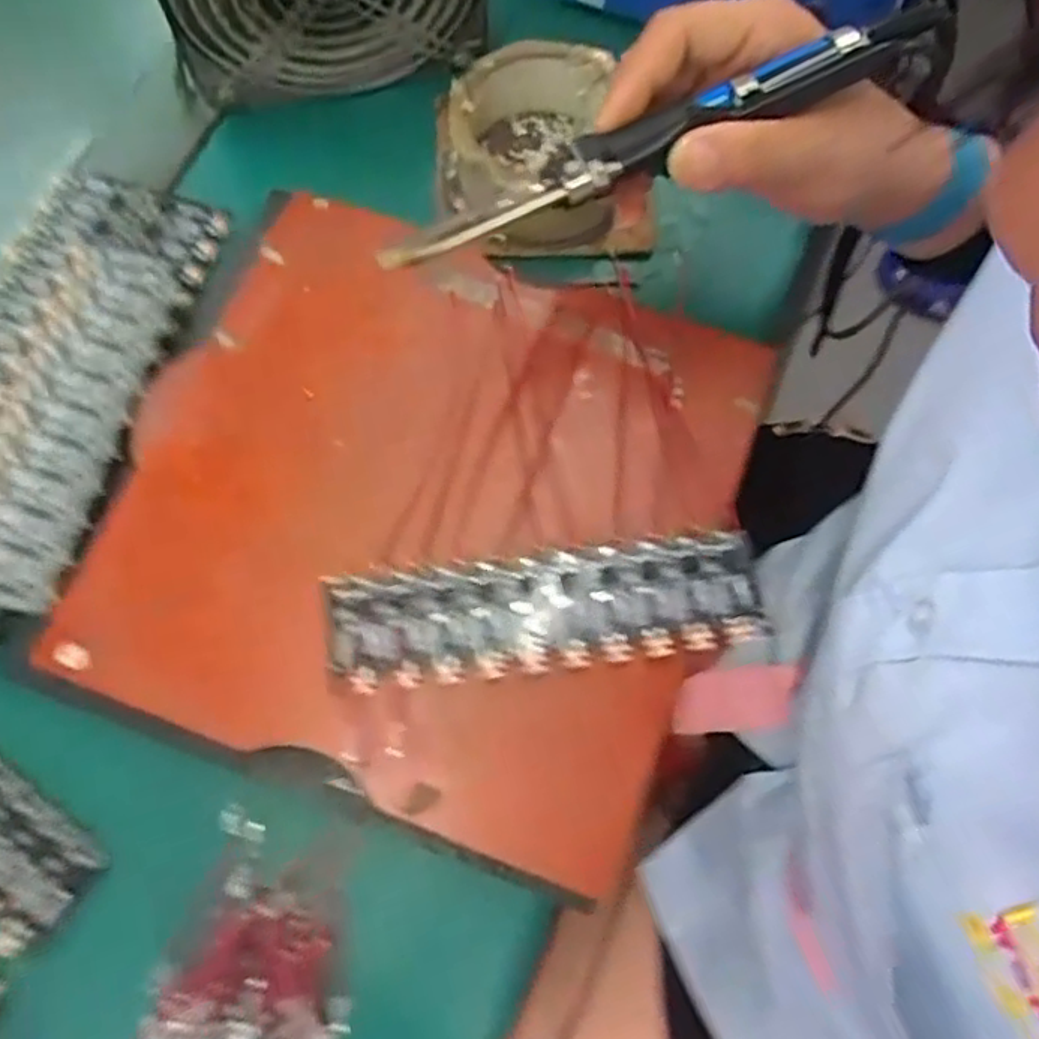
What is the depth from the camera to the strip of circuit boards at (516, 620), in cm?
32.8
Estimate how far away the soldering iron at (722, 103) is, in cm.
29.7
